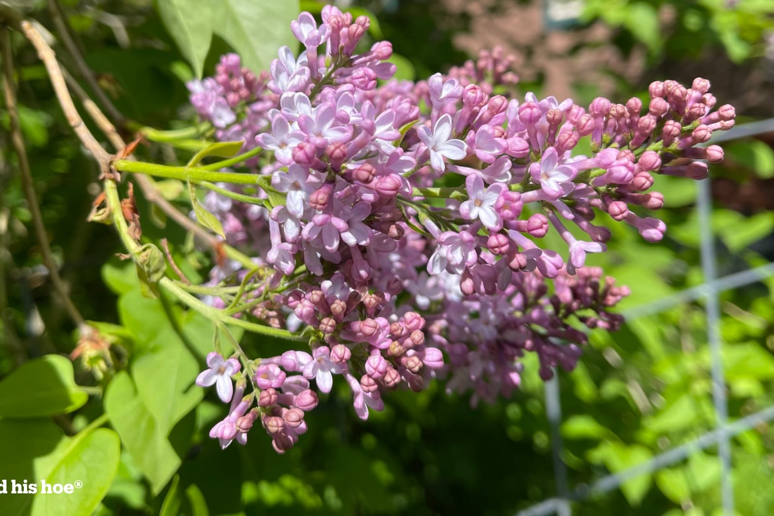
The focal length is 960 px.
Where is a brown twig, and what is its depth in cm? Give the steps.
Location: (29, 182)
Opposite edges: (0, 28), (81, 328)
Apparent size = sqrt((81 - 0)**2 + (328 - 28)**2) = 311 px
Real size ~ 8.3 cm
Distance = focal length * real size / apparent size = 960 * 8.3 / 311 = 25.6 cm
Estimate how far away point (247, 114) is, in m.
0.236
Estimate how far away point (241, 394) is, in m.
0.197
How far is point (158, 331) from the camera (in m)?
0.239
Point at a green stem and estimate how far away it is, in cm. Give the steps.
Location: (224, 315)
Opposite edges: (159, 282), (302, 341)
Apparent size = sqrt((302 - 159)**2 + (341 - 282)**2) = 155 px
Real size ~ 3.2 cm
Distance = focal length * real size / apparent size = 960 * 3.2 / 155 = 19.8 cm
